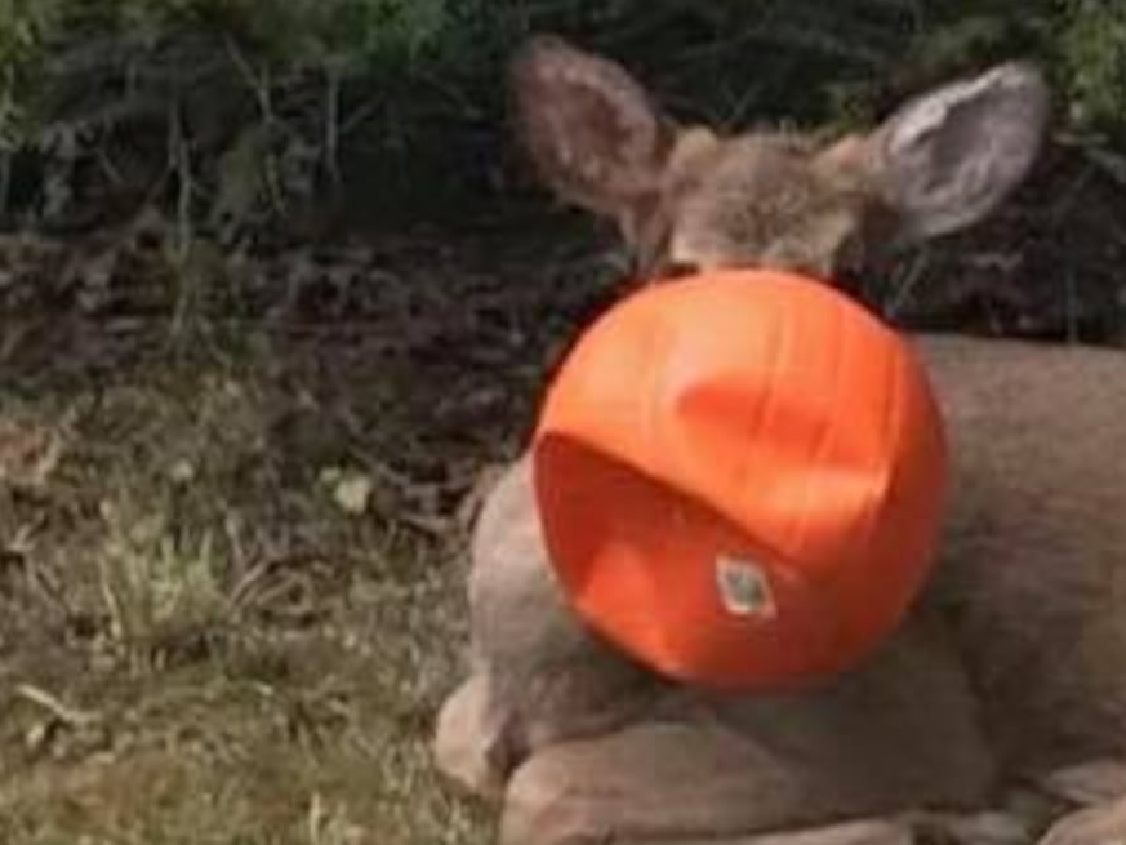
Before the grasp: does the orange plastic pumpkin at pixel (742,477) fit within a 10 centimetres grip aperture? Answer: no
